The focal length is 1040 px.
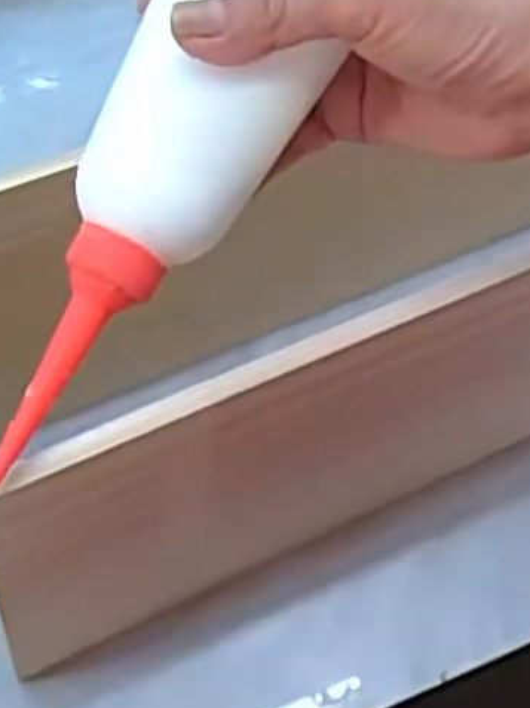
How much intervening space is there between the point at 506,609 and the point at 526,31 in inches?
12.45

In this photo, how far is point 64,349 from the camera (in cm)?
31.2

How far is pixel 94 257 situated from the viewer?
308 mm

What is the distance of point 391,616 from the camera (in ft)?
1.71

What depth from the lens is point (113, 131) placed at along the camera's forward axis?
0.996 feet

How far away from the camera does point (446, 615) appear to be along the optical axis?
523 mm

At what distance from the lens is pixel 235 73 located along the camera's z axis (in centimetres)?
29.9

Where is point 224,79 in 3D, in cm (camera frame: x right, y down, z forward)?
(-1.1, -8.0, 29.8)

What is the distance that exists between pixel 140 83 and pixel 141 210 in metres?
0.04

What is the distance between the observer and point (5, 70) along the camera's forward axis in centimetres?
67.9

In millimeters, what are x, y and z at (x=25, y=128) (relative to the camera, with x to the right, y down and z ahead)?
(-156, -147, 659)

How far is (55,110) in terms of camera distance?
67.4cm

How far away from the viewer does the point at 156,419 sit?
33.2 cm

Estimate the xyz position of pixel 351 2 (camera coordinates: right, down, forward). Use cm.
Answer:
(2.4, -9.8, 28.5)
